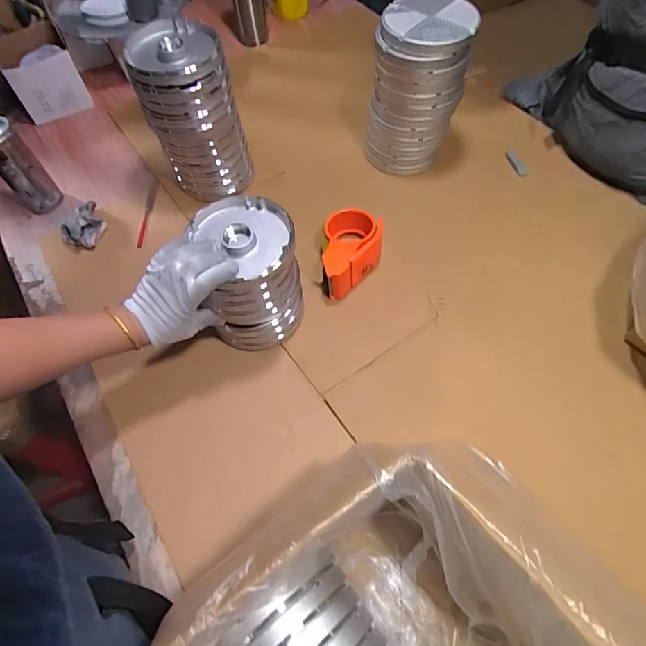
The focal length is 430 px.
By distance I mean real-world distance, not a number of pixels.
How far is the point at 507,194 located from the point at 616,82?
0.213 meters

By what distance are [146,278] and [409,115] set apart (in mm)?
463

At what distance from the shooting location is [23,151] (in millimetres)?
680

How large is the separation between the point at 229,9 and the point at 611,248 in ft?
3.124

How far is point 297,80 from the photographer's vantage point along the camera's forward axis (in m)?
0.933

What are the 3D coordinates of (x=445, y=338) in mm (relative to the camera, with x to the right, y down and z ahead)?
(174, 22, 614)

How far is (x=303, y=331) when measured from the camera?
2.020 feet

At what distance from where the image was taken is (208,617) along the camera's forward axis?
0.296m

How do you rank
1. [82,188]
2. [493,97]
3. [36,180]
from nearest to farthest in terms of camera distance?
1. [36,180]
2. [82,188]
3. [493,97]

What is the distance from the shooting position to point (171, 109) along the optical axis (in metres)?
0.586

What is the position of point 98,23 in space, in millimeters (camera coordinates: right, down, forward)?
(-419, -559, 797)

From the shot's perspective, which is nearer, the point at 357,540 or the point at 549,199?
the point at 357,540

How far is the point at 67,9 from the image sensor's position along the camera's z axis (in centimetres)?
83.2

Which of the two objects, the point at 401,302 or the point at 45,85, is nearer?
the point at 401,302

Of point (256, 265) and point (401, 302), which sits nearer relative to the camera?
point (256, 265)

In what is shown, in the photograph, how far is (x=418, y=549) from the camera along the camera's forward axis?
1.531ft

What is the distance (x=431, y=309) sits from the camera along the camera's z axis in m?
0.631

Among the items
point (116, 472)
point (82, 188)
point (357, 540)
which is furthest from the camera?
point (82, 188)

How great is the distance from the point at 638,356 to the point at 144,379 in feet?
2.251

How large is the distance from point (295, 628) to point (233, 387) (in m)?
0.306

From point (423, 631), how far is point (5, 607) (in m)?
0.390

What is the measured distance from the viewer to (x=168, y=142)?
2.129 ft

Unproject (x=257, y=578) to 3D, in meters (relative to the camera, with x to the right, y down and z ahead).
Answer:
(-0.047, 0.181, 0.306)
